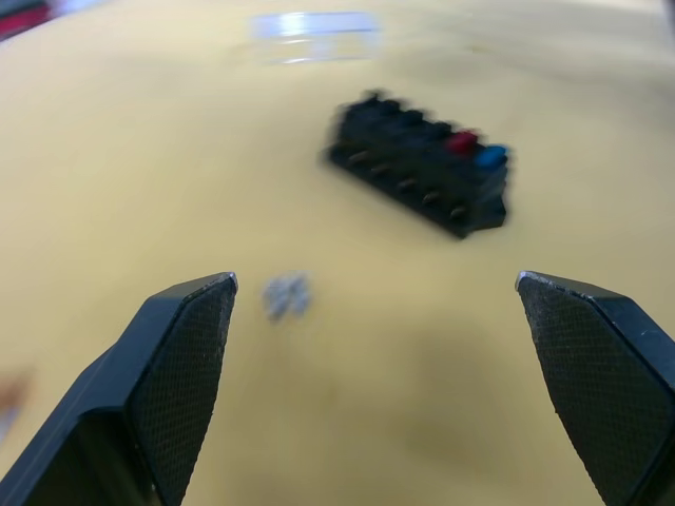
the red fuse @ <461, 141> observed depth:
20 cm
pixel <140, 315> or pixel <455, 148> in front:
pixel <140, 315>
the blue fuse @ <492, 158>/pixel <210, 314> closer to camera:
pixel <210, 314>
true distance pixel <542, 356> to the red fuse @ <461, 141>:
13 cm
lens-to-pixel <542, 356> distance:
9 cm
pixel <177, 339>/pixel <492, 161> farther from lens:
pixel <492, 161>
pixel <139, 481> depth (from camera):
6 cm
